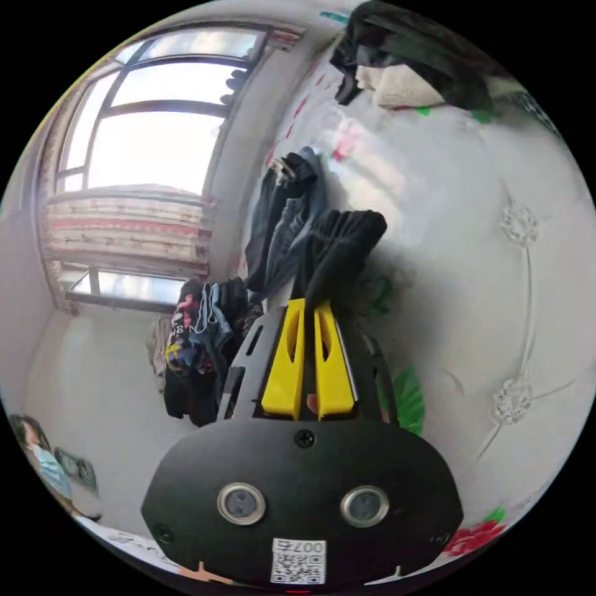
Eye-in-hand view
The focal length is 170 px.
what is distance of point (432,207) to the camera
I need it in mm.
Around 116mm.
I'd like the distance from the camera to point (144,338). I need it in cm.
It's 138.0cm away.
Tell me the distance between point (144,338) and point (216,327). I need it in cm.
Close to 169.5cm.
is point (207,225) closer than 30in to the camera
no
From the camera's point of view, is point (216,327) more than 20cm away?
yes
